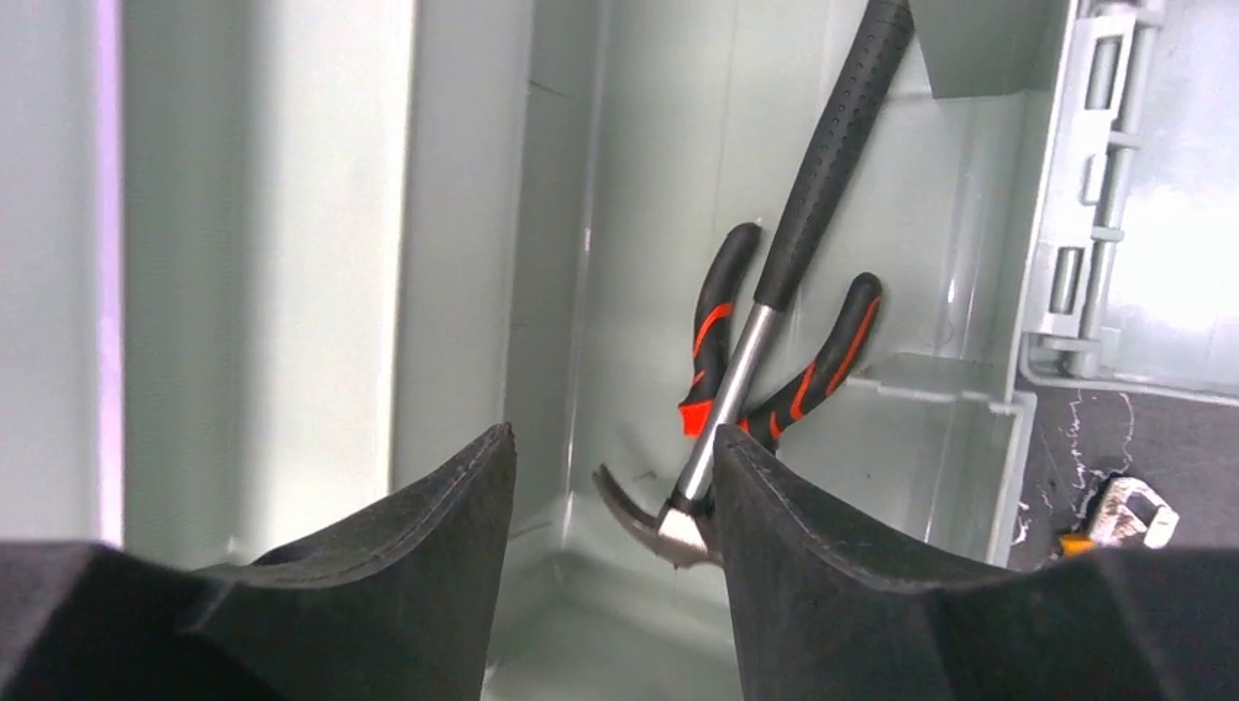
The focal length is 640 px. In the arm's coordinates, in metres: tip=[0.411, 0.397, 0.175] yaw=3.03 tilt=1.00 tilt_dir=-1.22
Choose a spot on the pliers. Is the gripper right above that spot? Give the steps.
Pliers: pixel (789, 405)
Spot straight below the gripper: (780, 392)
Gap right in the picture ≈ 0.005 m
Gap up in the picture ≈ -0.006 m
Picture right, in the arm's axes = (cos(yaw), sin(yaw)) = (cos(3.03), sin(3.03)) = (-0.994, 0.111)
Picture up, in the arm's axes = (-sin(yaw), cos(yaw)) = (-0.111, -0.994)
Move = gap right × picture right + gap up × picture up = 0.005 × (-0.994, 0.111) + (-0.006) × (-0.111, -0.994) = (-0.004, 0.007) m
Goal = tip + move = (0.411, 0.397) + (-0.004, 0.007) = (0.407, 0.404) m
Distance to move = √((-0.004)² + 0.007²) = 0.008 m
Lined up (within 0.02 m)? 0.008 < 0.02, so yes
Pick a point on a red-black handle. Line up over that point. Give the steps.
Red-black handle: pixel (721, 288)
Spot straight below the gripper: (780, 392)
Gap right in the picture ≈ -0.027 m
Gap up in the picture ≈ 0.043 m
Picture right, in the arm's axes = (cos(yaw), sin(yaw)) = (cos(3.03), sin(3.03)) = (-0.994, 0.111)
Picture up, in the arm's axes = (-sin(yaw), cos(yaw)) = (-0.111, -0.994)
Move = gap right × picture right + gap up × picture up = -0.027 × (-0.994, 0.111) + 0.043 × (-0.111, -0.994) = (0.022, -0.046) m
Goal = tip + move = (0.411, 0.397) + (0.022, -0.046) = (0.433, 0.351) m
Distance to move = √(0.022² + (-0.046)²) = 0.051 m
Lined up to begin with (within 0.02 m)? 0.051 ≥ 0.02, so no
